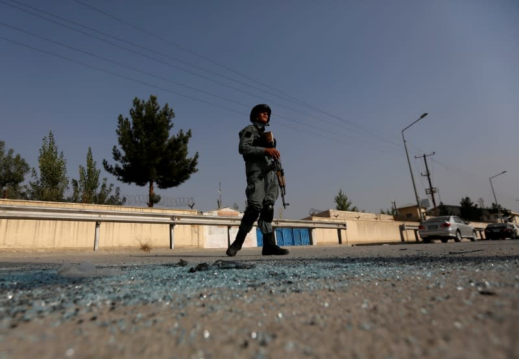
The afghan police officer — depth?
About 11.9 ft from the camera.
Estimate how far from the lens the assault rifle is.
Roughly 12.2 ft from the viewpoint.
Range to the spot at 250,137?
Close to 12.0 ft.
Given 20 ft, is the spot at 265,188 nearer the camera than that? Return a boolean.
True
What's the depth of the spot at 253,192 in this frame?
It's roughly 11.8 ft from the lens.
